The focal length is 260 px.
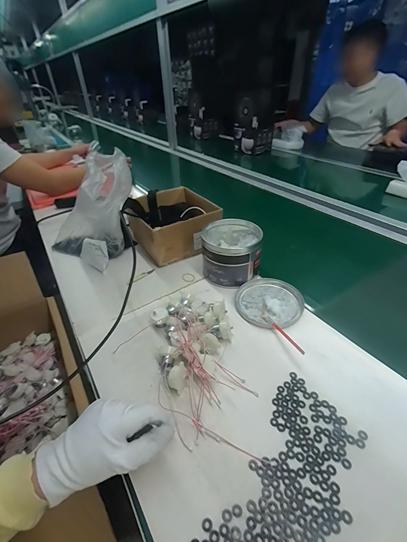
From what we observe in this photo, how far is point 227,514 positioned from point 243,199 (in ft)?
4.745

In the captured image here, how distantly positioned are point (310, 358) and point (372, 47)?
68.83 inches

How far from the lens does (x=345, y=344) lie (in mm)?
425

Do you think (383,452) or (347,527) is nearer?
(347,527)

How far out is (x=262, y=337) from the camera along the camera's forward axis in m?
0.454

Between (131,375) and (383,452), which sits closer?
(383,452)

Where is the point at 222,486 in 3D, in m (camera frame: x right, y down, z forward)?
(0.021, 0.242, 0.290)

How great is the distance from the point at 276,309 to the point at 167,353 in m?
0.223

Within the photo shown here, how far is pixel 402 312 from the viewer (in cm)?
49.9

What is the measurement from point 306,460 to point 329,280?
38.7cm

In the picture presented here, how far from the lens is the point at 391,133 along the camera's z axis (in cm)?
126.3

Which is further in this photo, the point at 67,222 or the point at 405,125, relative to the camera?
the point at 405,125

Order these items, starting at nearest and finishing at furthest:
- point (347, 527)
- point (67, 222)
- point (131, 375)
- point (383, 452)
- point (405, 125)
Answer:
point (347, 527) < point (383, 452) < point (131, 375) < point (67, 222) < point (405, 125)

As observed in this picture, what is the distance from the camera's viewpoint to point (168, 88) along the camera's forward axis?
1.507 m

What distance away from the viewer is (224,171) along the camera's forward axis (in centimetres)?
121.8

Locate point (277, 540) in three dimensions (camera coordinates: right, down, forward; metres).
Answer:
(0.073, 0.267, 0.256)

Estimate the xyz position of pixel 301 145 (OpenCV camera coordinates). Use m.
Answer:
(0.576, -0.734, 1.513)

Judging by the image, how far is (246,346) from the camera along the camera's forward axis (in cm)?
44.1

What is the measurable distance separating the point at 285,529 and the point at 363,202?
1914 mm

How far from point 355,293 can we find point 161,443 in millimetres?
467

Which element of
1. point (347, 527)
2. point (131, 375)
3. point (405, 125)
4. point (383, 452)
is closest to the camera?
point (347, 527)

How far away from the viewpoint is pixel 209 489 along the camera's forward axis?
0.948 feet

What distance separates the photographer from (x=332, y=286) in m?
0.569
